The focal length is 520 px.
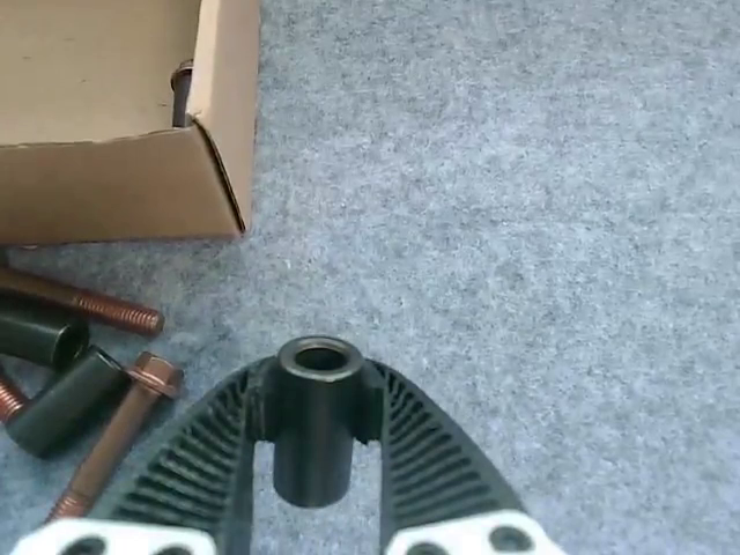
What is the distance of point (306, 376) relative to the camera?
109 mm

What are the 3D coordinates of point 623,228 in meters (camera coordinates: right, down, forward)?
(0.096, -0.020, 0.206)

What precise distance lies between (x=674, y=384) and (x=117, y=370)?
18.8 centimetres

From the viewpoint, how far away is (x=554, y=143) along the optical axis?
0.721 feet

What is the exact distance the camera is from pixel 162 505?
82 mm

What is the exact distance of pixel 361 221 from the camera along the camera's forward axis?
206mm

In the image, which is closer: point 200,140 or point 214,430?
point 214,430

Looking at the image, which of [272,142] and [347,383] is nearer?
[347,383]

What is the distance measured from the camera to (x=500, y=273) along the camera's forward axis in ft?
0.65

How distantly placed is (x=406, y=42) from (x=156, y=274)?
15.6 cm

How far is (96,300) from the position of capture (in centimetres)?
18.1

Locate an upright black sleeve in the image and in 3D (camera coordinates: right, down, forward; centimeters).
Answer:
[313,445], at (-1.4, 3.7, 11.5)

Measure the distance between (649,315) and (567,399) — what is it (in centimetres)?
4.6

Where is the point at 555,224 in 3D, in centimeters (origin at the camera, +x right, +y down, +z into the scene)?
(6.9, -2.1, 20.5)

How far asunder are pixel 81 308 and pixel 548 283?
0.17 m

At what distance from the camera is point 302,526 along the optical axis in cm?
16.6

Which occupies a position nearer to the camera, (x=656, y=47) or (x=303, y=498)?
(x=303, y=498)

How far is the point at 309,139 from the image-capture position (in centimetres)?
22.2
